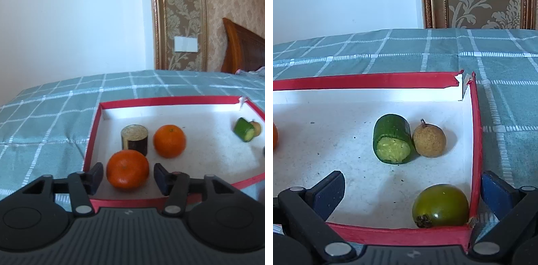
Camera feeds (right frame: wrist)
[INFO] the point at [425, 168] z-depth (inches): 8.2
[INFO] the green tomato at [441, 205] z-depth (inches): 5.6
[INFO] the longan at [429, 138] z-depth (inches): 8.1
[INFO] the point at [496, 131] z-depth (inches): 9.4
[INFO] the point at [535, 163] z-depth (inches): 7.8
